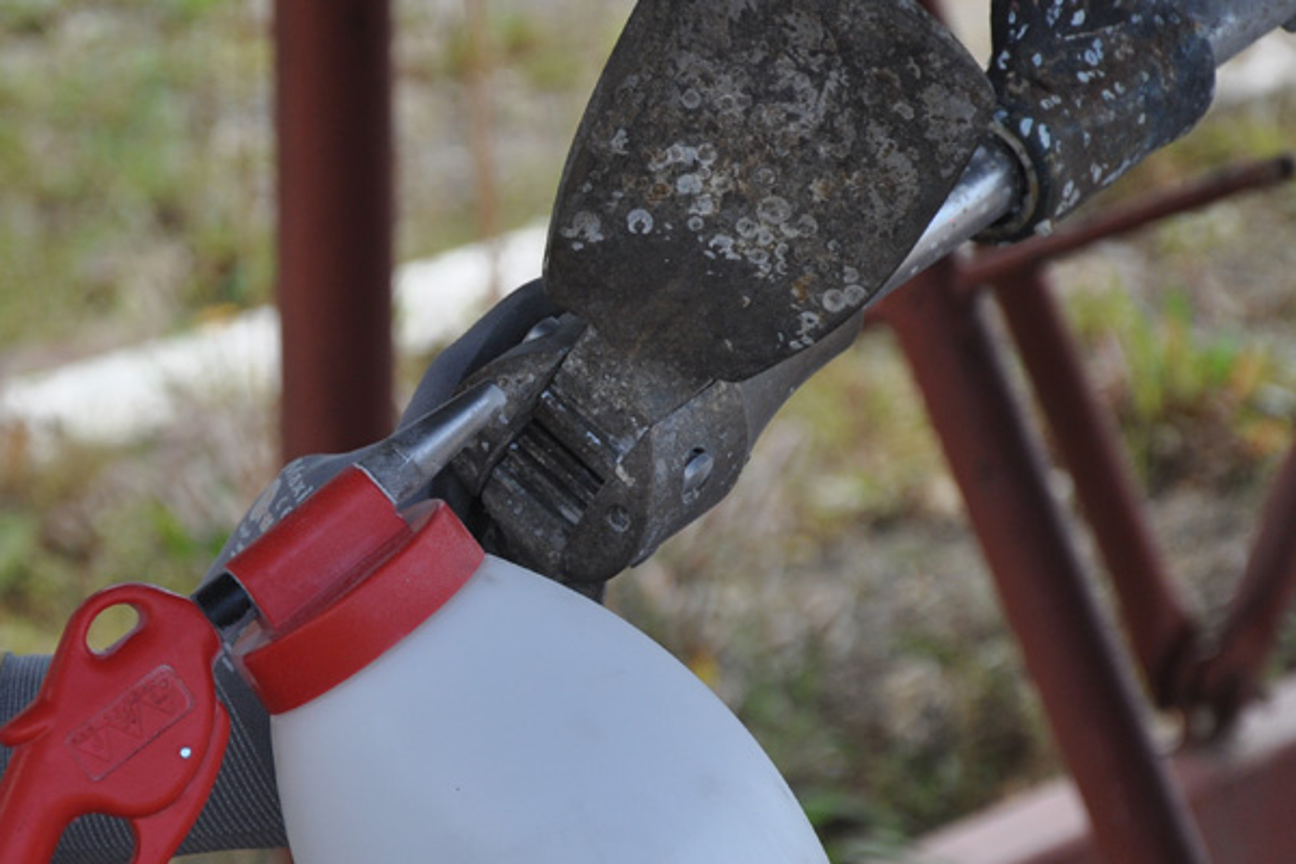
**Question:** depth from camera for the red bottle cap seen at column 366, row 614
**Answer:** around 663 mm

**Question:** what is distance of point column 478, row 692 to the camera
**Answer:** around 662 mm

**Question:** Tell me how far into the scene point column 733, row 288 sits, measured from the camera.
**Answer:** around 692 mm

